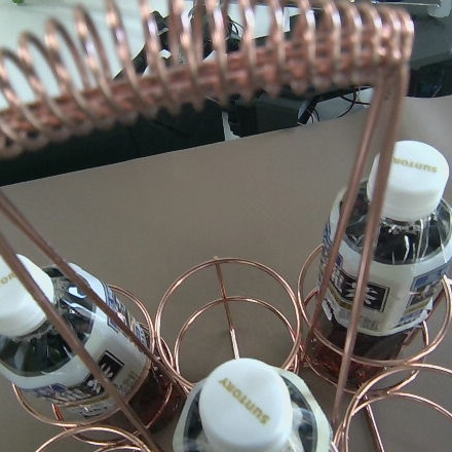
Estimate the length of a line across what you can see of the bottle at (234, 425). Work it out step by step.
Actual size ≈ 6.0 cm
Opposite edges: (178, 425), (329, 425)
Size in pixels = 329 - 178 = 151 px
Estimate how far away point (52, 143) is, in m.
0.52
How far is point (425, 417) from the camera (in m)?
0.35
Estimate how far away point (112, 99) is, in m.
0.08
